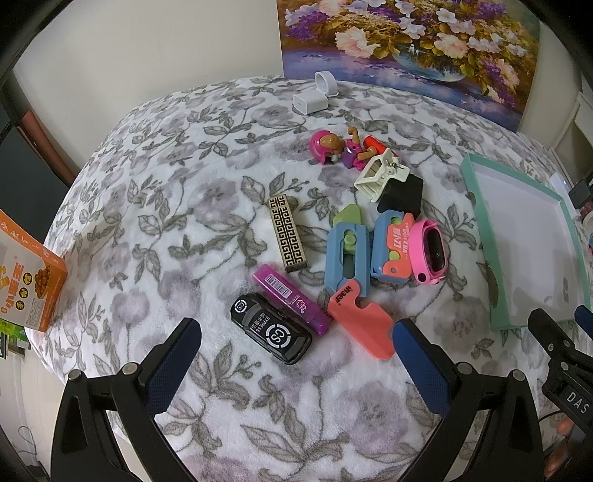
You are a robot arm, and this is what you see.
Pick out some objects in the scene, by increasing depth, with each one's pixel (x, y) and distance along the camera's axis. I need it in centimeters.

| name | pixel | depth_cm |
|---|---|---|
| black toy car | [285, 338] | 16.1 |
| purple tube | [282, 291] | 19.2 |
| patterned rectangular lighter | [294, 258] | 19.9 |
| pink wristwatch | [428, 256] | 20.0 |
| black cube | [406, 196] | 20.1 |
| cream plastic toy | [373, 180] | 21.1 |
| small doll toy | [324, 145] | 23.7 |

